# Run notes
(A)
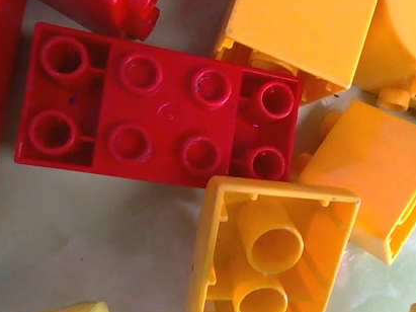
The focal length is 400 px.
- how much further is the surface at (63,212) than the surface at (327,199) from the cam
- Close to 0.028 meters.
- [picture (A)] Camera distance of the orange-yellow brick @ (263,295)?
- The depth is 0.091 meters.
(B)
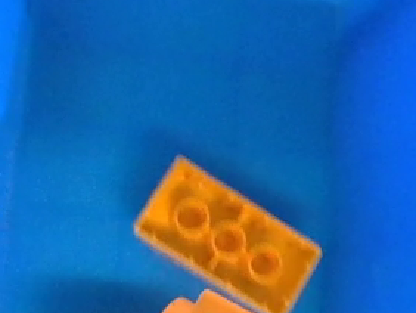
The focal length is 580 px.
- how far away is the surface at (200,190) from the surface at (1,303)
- About 0.084 meters.
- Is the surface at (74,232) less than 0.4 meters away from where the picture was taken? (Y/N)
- Y
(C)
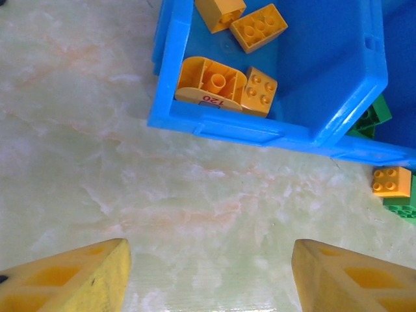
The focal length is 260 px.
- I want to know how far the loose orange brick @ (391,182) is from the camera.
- The camera is 0.296 meters from the loose orange brick @ (391,182).
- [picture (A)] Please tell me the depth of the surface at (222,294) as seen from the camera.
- 0.089 meters.
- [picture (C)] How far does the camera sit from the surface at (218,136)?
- 0.229 meters, roughly.
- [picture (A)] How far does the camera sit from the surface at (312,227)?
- Looks like 0.093 meters.
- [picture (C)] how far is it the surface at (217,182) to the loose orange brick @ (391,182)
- Around 0.210 meters.
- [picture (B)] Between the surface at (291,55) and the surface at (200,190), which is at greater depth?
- It's the surface at (291,55).
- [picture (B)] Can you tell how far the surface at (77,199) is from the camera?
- Depth: 0.225 meters.
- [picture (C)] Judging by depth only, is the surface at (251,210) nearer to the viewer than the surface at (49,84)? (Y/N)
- N
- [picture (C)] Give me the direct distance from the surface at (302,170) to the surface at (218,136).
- Approximately 0.116 meters.
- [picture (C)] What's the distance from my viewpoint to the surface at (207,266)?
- About 0.232 meters from the camera.
